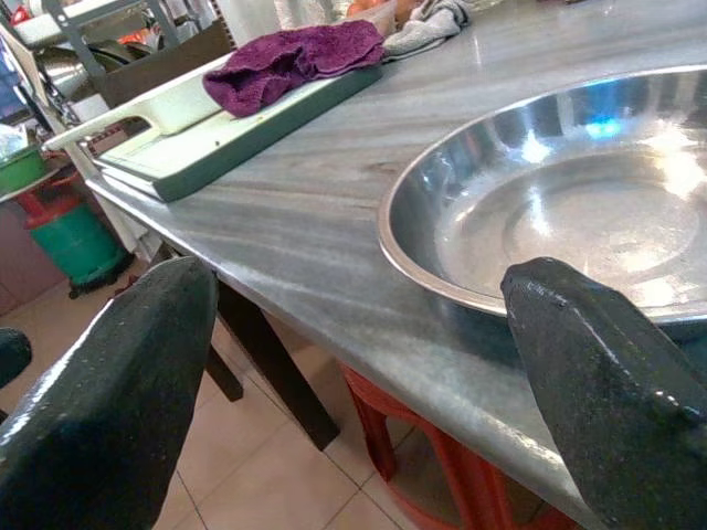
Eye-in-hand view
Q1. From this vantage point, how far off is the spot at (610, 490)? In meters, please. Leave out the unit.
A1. 0.065

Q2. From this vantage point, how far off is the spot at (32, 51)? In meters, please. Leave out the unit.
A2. 1.159

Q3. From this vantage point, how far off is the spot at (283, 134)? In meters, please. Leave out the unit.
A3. 0.454

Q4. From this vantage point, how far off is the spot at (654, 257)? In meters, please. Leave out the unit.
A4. 0.146

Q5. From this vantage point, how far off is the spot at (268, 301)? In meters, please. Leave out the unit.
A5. 0.218

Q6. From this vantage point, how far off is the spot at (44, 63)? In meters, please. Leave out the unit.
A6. 1.187

